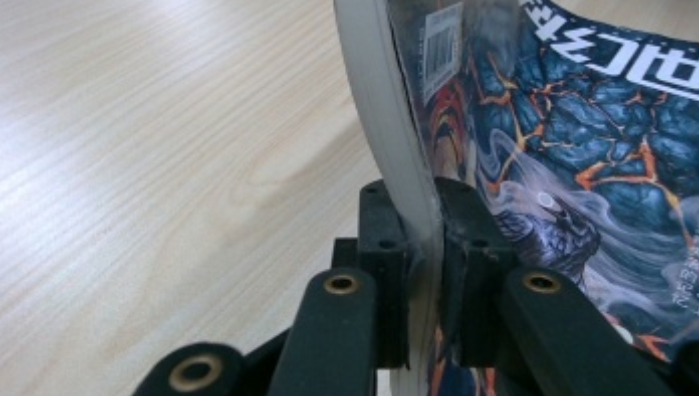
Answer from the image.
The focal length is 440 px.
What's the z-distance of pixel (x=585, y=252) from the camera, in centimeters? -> Somewhere near 15.3 centimeters.
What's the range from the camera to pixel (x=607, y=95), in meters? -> It's 0.206 meters away.
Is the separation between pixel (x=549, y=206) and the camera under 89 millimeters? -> nope
